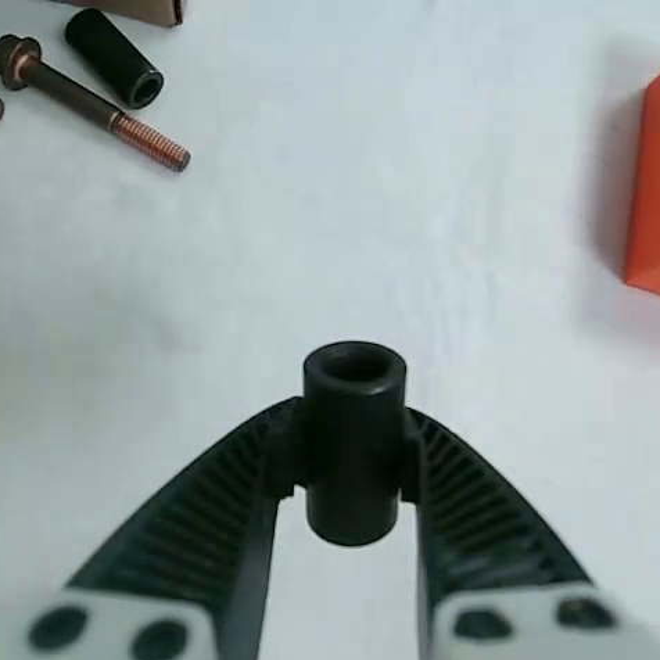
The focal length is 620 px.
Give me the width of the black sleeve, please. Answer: 2.1 centimeters
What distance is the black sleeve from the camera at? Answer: 12.2 centimeters
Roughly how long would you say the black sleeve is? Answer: 4.4 centimeters
